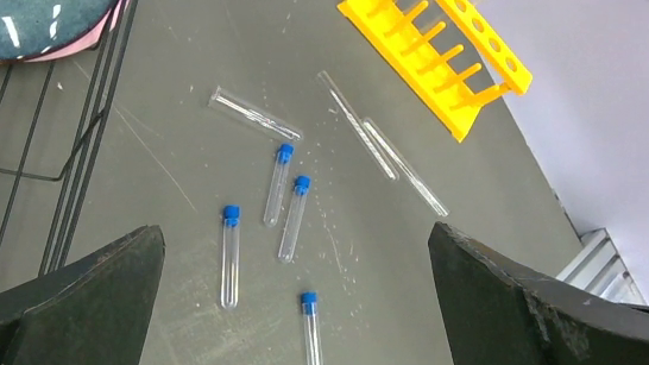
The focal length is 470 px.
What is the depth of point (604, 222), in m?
0.72
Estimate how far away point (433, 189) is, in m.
0.56
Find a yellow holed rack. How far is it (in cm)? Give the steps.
Position in the image: (371, 8)
Edges: (400, 75), (474, 8)
Apparent size = √((474 - 400)² + (75 - 8)²) = 100 px
Real size ≈ 11.6 cm
Distance = focal length · real size / apparent size = 470 · 11.6 / 100 = 54.5 cm
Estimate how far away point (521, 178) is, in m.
0.66
